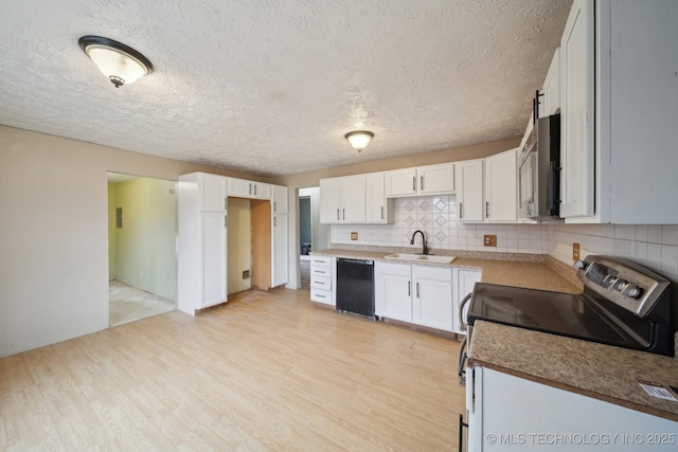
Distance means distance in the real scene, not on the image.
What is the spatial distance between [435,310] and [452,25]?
2.62 m

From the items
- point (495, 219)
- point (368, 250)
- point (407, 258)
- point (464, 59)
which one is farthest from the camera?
point (368, 250)

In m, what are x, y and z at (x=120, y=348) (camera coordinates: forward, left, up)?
(2.63, 2.32, -1.30)

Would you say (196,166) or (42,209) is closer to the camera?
(42,209)

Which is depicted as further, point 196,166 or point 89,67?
point 196,166

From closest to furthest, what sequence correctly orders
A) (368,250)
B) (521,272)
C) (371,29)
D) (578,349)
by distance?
(578,349) → (371,29) → (521,272) → (368,250)

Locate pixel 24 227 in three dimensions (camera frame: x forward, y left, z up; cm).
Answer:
(255, 323, -1)

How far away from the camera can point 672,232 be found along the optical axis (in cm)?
94

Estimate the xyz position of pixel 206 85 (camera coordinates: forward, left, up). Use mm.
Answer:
(1758, 943, 1000)

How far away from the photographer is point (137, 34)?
4.22 feet

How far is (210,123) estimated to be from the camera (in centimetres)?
242

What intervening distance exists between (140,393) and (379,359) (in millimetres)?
2016

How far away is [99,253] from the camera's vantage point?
119 inches

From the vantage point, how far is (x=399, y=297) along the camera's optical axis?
3121 millimetres

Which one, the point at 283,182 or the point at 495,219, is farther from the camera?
the point at 283,182

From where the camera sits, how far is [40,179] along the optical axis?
104 inches

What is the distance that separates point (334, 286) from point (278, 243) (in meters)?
1.60

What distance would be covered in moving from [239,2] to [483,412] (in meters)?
1.93

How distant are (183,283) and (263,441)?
9.64 feet

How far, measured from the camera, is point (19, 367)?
228 centimetres

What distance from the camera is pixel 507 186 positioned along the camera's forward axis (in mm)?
2588

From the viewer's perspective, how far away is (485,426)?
870 mm

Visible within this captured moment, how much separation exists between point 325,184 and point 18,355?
12.9 feet
